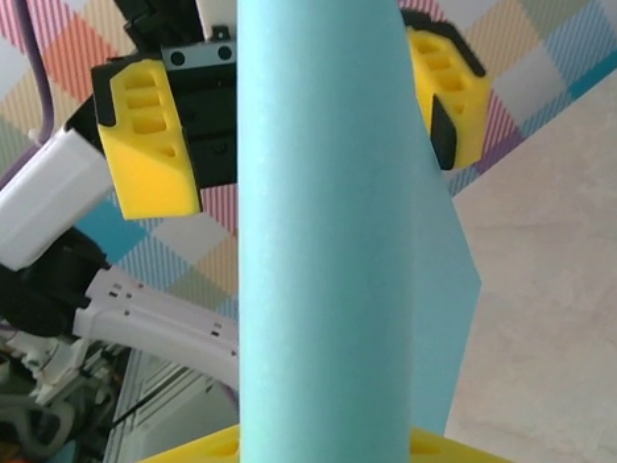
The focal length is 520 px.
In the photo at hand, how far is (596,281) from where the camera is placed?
507 millimetres

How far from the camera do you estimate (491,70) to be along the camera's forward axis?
743mm

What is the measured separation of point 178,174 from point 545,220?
548 mm

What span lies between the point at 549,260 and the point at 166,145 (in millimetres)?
508

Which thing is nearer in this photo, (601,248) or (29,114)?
(601,248)

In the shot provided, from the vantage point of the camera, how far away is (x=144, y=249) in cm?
80.6

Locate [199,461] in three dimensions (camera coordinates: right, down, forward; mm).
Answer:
(-16, 33, 73)

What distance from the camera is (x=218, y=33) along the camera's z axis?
0.23 metres

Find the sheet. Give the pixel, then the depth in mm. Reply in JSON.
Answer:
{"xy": [321, 238], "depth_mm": 54}

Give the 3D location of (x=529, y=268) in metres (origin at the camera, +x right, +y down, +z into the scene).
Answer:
(0.247, 0.042, 0.576)

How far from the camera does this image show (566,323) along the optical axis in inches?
19.63

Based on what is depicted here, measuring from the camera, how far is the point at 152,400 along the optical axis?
1005 mm

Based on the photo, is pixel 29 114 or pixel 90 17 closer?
pixel 90 17

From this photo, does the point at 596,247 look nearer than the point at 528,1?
Yes

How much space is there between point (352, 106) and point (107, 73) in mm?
160

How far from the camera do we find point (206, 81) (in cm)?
23.0

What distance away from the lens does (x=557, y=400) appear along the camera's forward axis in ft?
1.49

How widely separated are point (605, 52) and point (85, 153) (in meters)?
0.74
